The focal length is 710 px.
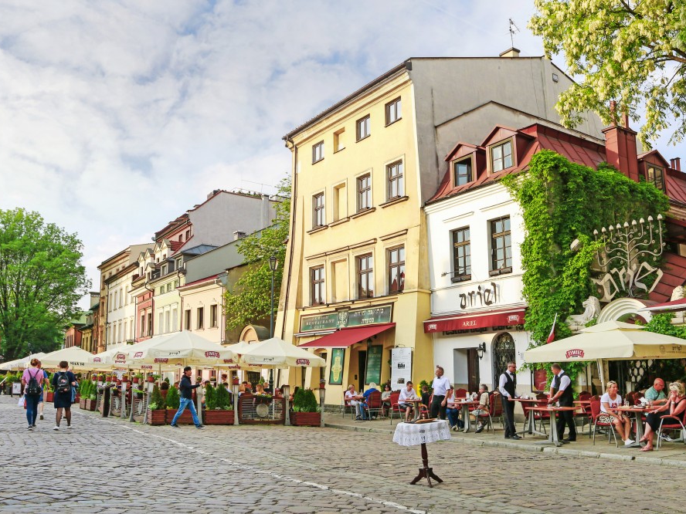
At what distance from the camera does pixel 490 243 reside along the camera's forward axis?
2328 cm

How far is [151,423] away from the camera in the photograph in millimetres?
20261

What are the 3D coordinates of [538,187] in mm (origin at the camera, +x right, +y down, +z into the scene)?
(5827, -2066, 21050)

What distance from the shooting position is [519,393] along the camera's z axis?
71.6 feet

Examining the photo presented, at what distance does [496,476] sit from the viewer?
1020 cm

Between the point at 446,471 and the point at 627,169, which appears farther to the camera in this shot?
the point at 627,169

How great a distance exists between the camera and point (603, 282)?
19.9 m

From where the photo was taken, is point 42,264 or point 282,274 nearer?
point 282,274

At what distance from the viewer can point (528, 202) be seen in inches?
844

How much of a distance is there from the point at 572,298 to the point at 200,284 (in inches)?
1106

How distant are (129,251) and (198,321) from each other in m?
23.7

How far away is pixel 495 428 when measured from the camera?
19.3 meters

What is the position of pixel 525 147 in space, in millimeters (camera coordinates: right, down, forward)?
(6067, -3630, 23406)

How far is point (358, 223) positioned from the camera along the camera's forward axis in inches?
1149

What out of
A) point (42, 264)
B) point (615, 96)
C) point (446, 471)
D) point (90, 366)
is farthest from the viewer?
point (42, 264)

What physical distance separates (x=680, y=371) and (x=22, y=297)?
2030 inches

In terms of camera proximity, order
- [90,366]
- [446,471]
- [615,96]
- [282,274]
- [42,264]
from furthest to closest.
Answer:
[42,264]
[282,274]
[90,366]
[615,96]
[446,471]

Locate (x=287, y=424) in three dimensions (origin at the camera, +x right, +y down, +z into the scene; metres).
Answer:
(-1.71, 5.21, 21.98)

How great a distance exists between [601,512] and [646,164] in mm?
19484

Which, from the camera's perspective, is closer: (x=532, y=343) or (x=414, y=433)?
(x=414, y=433)

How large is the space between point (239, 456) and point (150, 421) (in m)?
8.79

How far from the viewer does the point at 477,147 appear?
24.8 m

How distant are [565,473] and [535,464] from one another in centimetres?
132
